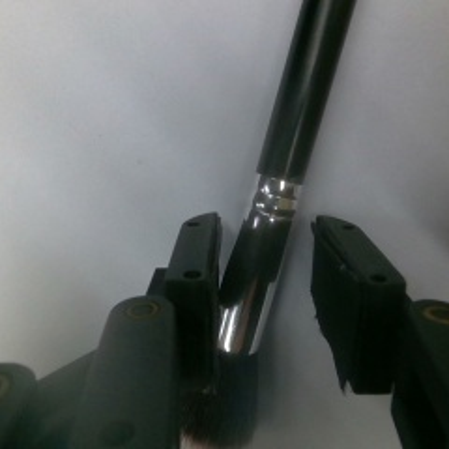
Hey, how wide's the shiny metal ferrule, in millimeters?
Answer: ~11 millimeters
length the shiny metal ferrule please
Answer in millimeters.
Answer: ~39 millimeters
What distance separates the bristles from the camera, in millimeters?
Answer: ~92 millimeters
What's the distance between the shiny metal ferrule at (260, 272) and the bristles at (223, 418), in millimeters?
Answer: ~35 millimeters
